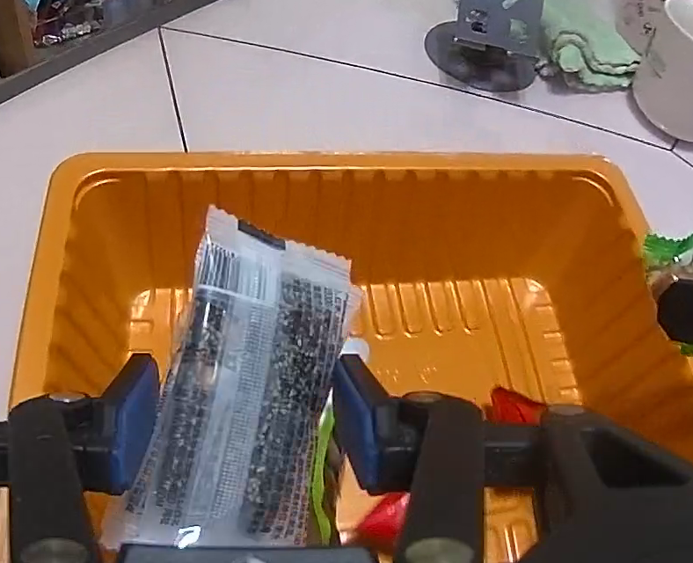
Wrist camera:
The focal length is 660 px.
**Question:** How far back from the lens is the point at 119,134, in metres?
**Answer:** 0.371 m.

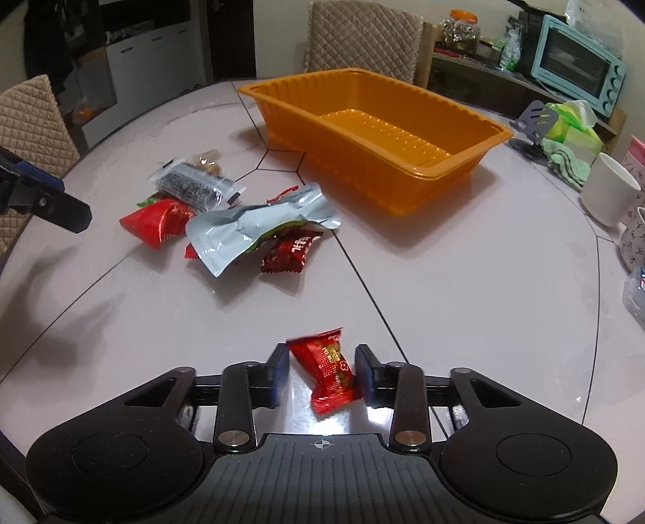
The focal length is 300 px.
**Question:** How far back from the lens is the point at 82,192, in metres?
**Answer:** 0.294 m.

